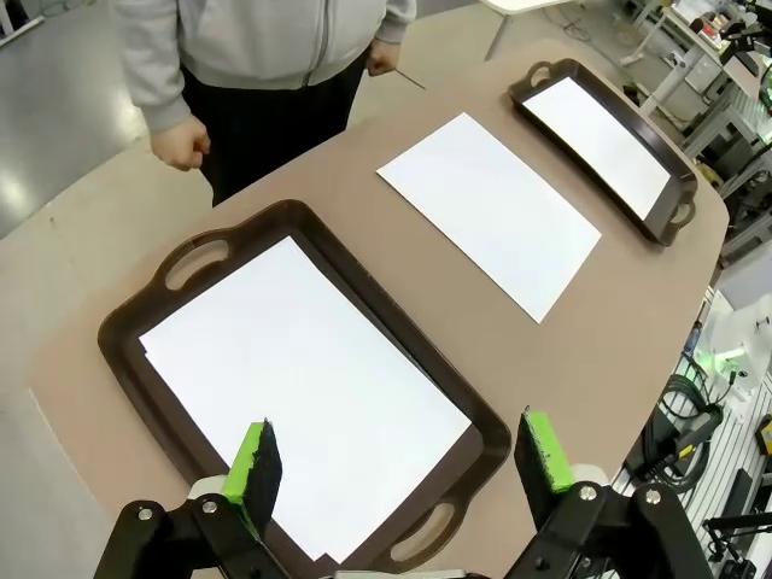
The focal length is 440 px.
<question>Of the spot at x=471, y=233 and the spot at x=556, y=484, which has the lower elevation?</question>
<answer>The spot at x=471, y=233</answer>
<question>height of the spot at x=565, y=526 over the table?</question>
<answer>37.3 cm</answer>
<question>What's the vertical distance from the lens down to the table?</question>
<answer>45.7 cm</answer>
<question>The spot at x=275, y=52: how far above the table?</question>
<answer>8.4 cm</answer>
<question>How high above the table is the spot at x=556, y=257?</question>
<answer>0.0 cm</answer>
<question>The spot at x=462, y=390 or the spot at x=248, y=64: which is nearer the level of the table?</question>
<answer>The spot at x=462, y=390</answer>
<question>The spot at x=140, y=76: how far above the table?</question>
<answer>8.6 cm</answer>
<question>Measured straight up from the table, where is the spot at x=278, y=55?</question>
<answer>7.7 cm</answer>
